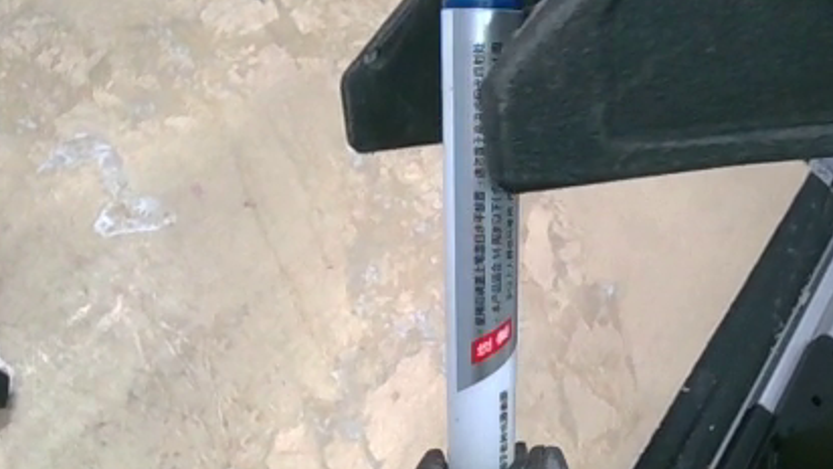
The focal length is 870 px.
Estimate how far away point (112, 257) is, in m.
0.36
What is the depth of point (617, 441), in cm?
42.2
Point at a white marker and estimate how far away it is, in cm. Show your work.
Location: (480, 213)
Endpoints: (445, 351), (516, 351)
Size in pixels = 516 − 445 = 71 px
Actual size ≈ 1.0 cm
Distance = focal length × actual size / size in pixels = 870 × 1.0 / 71 = 12.3 cm
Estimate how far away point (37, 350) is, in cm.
33.0
